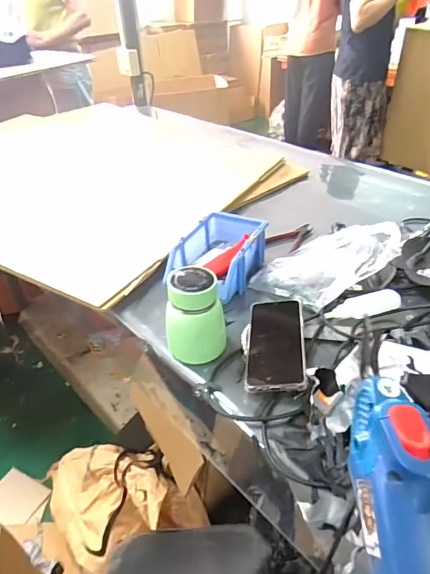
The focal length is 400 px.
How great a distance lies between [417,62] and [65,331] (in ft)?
6.657

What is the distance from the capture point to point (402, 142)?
83.87 inches

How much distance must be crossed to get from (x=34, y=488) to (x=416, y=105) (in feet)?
7.599

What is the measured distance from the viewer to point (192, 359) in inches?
21.93

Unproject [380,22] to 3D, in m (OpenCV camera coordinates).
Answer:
(0.777, -1.242, 1.902)

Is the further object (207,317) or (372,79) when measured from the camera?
(372,79)

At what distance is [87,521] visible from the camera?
104.7cm

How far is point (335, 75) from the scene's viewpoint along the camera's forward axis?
217.7cm

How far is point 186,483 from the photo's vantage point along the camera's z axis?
0.857 meters

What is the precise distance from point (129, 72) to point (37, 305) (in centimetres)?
107.2

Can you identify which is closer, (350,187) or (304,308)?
(304,308)

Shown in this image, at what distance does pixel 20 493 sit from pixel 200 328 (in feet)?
3.716

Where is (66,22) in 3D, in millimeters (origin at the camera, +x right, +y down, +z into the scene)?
(-836, -1488, 2280)

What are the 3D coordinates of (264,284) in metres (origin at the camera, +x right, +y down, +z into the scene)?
(0.081, -0.005, 0.671)

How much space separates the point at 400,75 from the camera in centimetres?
203.7

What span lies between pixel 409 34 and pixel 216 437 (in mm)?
2084

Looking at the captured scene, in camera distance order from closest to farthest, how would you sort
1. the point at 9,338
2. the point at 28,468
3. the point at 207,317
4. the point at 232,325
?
the point at 207,317, the point at 232,325, the point at 28,468, the point at 9,338

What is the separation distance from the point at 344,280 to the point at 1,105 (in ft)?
6.726

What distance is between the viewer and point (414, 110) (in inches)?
79.52

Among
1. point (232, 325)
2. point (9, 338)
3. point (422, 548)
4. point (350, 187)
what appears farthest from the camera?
point (9, 338)

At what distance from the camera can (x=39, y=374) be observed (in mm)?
1739

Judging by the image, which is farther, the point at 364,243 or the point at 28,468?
the point at 28,468

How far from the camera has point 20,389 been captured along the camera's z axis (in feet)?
5.602
